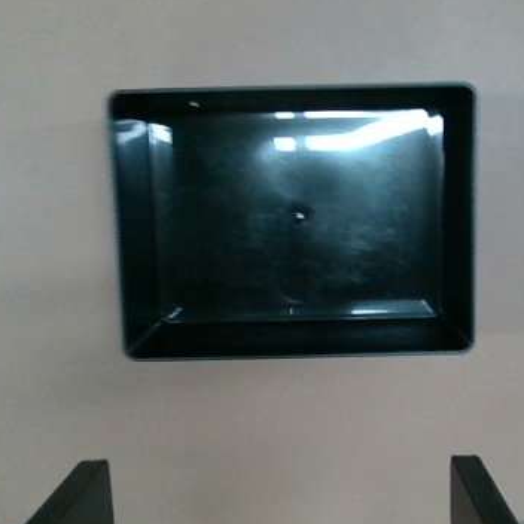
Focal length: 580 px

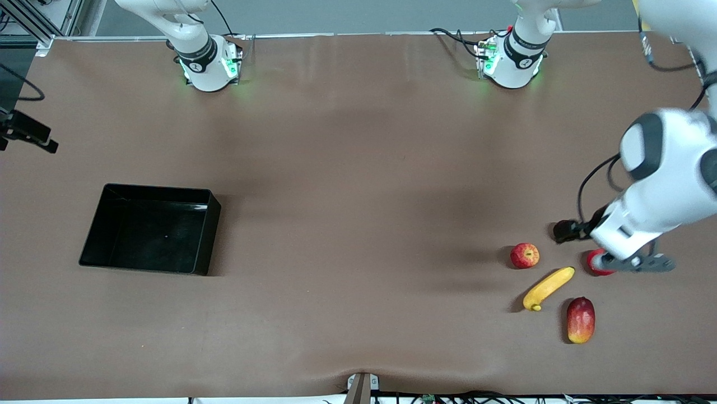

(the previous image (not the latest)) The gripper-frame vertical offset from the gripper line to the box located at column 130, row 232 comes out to 3.8 cm up.
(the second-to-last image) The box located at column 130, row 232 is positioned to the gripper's left.
